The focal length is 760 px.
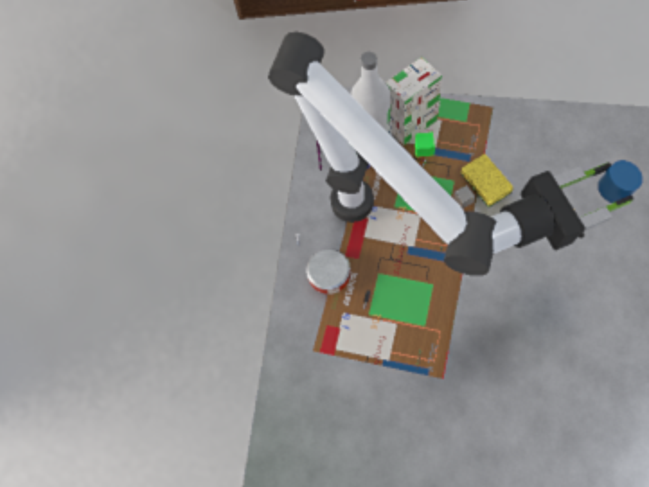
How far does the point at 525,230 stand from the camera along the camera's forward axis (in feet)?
3.614

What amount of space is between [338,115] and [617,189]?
1.486 ft

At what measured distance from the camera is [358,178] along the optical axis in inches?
55.76

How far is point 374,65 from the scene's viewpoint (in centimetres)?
136.8

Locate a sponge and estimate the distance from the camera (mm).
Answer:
[488, 180], 1553 mm

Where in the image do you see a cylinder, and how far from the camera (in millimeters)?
(619, 180), 1157 millimeters

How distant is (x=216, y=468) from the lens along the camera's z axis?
7.417ft

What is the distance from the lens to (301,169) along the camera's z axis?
1.630 m

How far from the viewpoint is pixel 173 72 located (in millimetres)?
2817

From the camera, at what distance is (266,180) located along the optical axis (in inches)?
102.72

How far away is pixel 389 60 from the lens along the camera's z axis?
2764 mm

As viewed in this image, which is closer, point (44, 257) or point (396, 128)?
point (396, 128)

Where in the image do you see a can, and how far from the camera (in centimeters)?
(328, 270), 149.7 centimeters

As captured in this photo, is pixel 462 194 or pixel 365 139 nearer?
pixel 365 139

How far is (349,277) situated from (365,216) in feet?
0.448

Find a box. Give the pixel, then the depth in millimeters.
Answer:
(414, 99), 1494 millimeters

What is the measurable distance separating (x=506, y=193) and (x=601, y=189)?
35.9 centimetres

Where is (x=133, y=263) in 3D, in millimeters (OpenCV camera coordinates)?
(-609, 60, 2532)

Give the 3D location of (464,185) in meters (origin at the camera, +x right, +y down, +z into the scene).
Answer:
(0.295, -0.121, 1.581)

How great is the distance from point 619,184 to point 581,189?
0.410m
